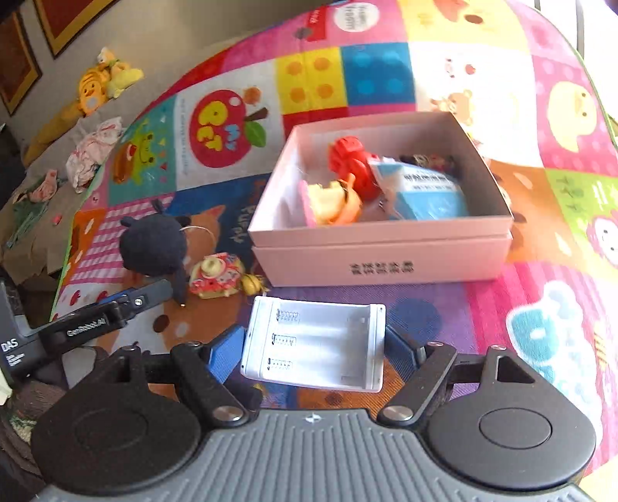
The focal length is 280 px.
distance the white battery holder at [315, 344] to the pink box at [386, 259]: 11.1 cm
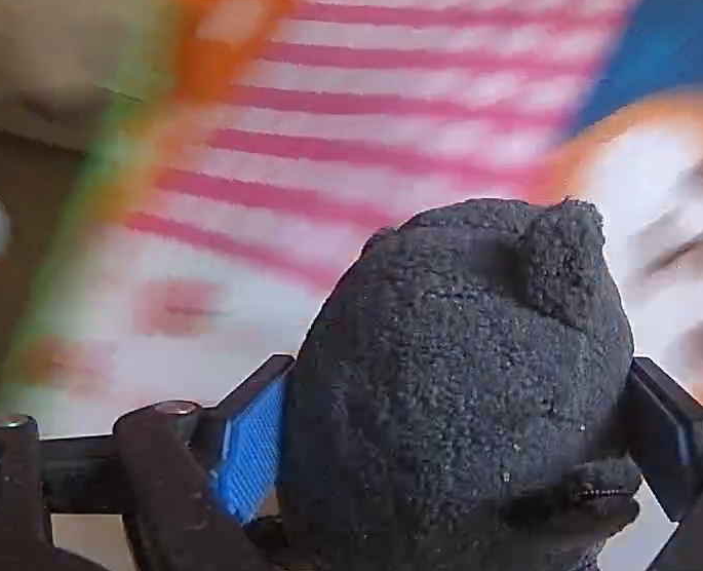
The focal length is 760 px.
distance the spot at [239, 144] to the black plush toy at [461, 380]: 29.6 cm
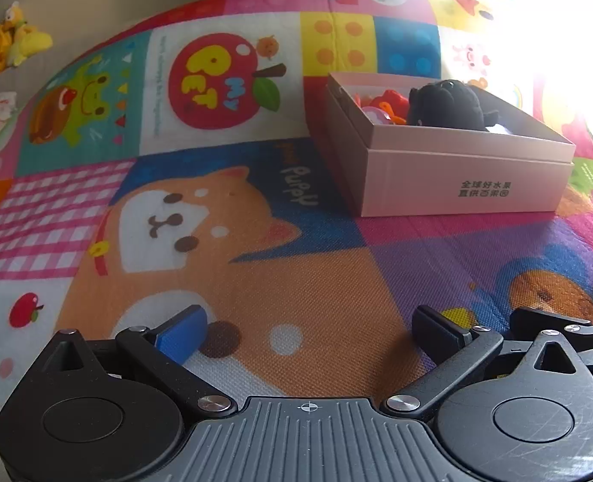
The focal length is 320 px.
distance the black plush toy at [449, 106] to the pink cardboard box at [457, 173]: 5.5 cm
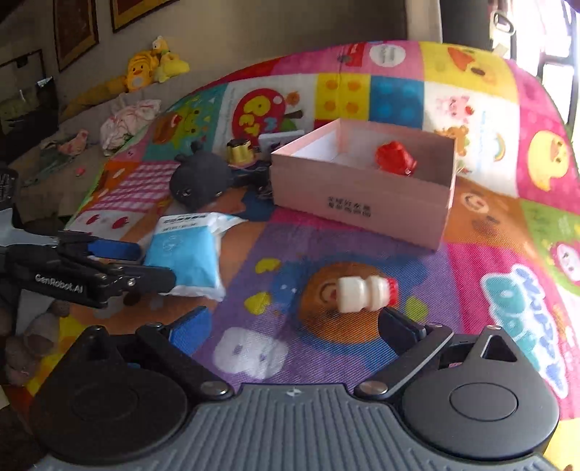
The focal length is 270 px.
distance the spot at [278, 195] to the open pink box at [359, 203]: 10.1 cm
